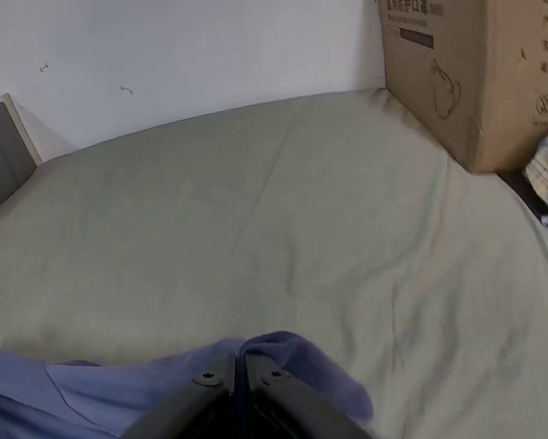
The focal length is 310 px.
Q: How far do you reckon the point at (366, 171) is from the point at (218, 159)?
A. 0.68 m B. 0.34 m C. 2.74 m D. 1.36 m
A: B.
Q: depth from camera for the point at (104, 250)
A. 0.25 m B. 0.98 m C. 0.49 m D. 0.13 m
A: C.
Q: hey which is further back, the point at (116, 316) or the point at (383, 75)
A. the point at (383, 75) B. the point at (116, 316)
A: A.
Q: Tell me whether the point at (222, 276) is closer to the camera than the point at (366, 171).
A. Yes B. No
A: A.
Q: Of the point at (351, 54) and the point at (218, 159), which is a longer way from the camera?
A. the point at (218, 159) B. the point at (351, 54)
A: B.
